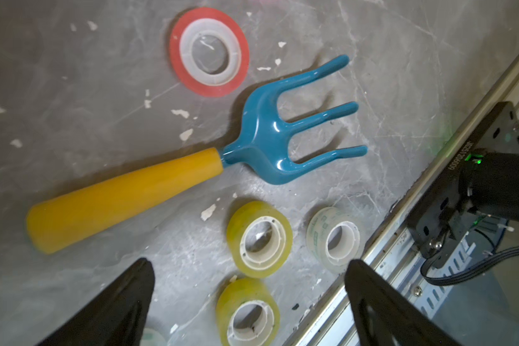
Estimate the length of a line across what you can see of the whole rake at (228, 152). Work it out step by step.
Physical span ~ 21.1 cm
Edge pixels: (27, 230), (357, 103)
Apparent span = sqrt((357 - 27)**2 + (230 - 103)**2) = 354 px
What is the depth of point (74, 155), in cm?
12.6
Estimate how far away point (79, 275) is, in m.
0.13
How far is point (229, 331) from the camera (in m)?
0.15
